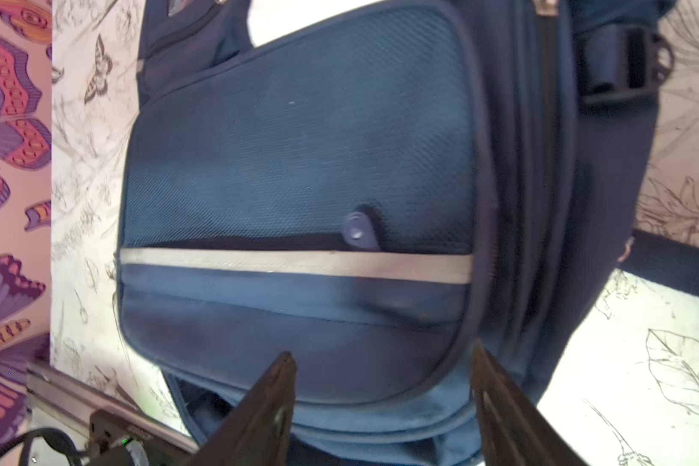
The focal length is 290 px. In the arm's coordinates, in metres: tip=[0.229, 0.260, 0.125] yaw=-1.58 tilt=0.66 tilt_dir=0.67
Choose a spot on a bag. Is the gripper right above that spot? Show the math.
Bag: at (385, 175)
Where the gripper would land: (398, 346)
Offset right in the image ≈ -0.006 m
Offset up in the image ≈ 0.062 m
Image right, in the arm's axes = (cos(yaw), sin(yaw)) = (cos(-1.58), sin(-1.58)) = (-0.009, -1.000)
Image up, in the arm's axes = (-sin(yaw), cos(yaw)) = (1.000, -0.009)
Move = offset right * image right + offset up * image up = -0.006 * (-0.009, -1.000) + 0.062 * (1.000, -0.009) = (0.062, 0.005) m
Goal = tip + move = (0.229, 0.260) + (0.062, 0.005) = (0.291, 0.265) m
Distance to move = sqrt(0.062^2 + 0.005^2) = 0.062 m
Lined up (within 0.02 m)? 0.062 >= 0.02, so no
